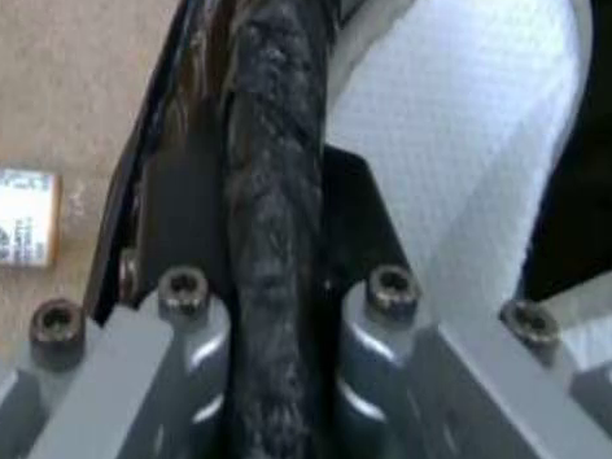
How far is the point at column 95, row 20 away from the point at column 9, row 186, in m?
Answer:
0.198 m
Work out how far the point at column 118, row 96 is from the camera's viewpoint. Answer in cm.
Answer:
54.0 cm
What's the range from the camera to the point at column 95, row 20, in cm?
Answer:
56.7 cm
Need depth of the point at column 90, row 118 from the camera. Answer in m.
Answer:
0.520 m
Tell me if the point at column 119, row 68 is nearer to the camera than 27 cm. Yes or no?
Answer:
no
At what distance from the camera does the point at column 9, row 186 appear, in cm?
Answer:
41.5 cm
